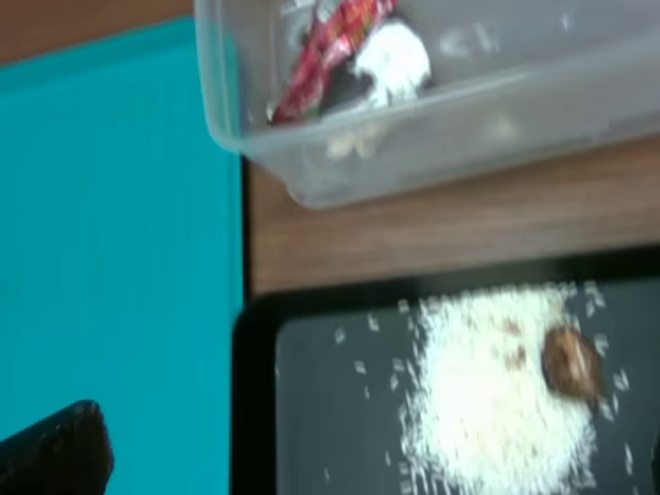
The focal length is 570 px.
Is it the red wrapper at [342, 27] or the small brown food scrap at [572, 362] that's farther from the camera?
the red wrapper
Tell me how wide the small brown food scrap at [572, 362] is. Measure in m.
about 0.030 m
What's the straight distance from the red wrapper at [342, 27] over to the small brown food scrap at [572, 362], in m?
about 0.260 m
